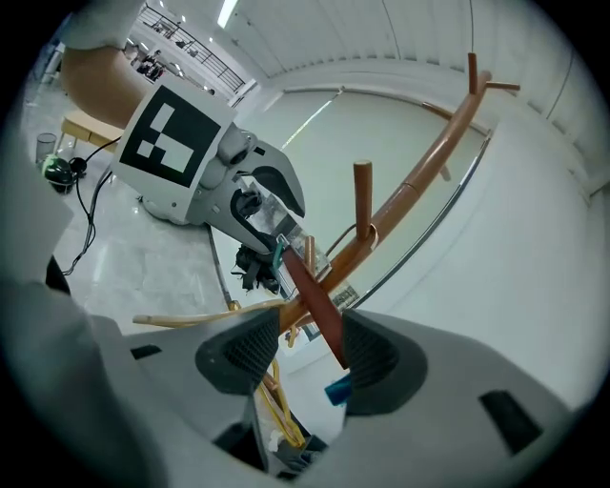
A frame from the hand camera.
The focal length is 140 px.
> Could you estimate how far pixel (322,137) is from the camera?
Pixel (322,137) sits about 133.2 cm away.
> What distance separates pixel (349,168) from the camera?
About 109.4 cm.
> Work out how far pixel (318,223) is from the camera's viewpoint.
Close to 112.9 cm.
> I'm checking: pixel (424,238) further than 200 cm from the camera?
Nope.
